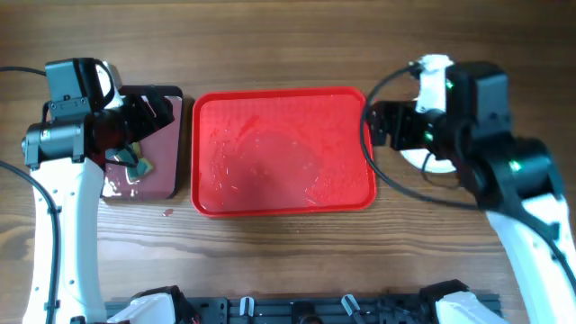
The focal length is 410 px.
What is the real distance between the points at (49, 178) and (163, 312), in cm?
30.1
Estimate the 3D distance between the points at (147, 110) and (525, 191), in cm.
51.8
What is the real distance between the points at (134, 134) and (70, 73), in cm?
14.7
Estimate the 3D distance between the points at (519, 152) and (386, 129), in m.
0.195
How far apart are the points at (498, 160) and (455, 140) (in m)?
0.084
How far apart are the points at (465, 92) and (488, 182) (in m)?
0.106
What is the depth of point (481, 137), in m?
0.465
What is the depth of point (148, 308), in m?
0.593
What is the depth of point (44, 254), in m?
0.412
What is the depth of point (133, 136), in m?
0.634
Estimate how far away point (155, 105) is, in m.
0.652
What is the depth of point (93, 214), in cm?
46.5
